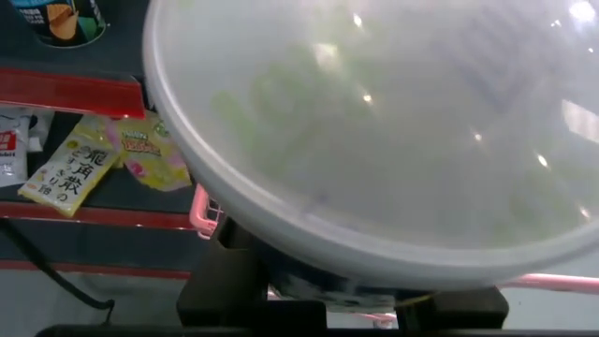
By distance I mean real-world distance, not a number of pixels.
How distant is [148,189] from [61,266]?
0.542m

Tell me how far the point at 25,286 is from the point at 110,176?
2.110ft

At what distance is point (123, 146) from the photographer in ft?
1.965

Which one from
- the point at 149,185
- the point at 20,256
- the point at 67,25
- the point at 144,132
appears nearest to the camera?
the point at 67,25

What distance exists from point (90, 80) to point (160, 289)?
2.988 ft

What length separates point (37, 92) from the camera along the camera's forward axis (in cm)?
31.9

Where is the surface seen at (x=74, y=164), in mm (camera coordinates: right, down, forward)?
(-483, -16, 665)

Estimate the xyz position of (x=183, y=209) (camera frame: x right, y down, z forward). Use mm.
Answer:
(-251, 83, 679)

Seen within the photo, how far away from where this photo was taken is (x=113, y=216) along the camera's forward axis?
667 mm

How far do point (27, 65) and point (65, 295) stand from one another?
975 millimetres

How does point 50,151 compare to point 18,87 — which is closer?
point 18,87

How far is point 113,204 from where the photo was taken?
664mm

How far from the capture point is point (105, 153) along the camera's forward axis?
0.688 metres

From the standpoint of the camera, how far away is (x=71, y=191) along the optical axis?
63.8 cm

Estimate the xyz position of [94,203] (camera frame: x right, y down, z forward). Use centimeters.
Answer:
(-43.4, 6.8, 65.7)

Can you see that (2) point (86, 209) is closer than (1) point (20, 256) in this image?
Yes

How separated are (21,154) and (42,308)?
59.7cm

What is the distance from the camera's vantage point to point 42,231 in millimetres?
981

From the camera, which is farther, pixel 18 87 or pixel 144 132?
pixel 144 132

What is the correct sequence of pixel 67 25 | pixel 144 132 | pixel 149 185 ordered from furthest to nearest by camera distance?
pixel 149 185, pixel 144 132, pixel 67 25

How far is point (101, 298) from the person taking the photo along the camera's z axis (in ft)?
3.296

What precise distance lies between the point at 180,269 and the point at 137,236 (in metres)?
0.181

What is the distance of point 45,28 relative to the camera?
292mm
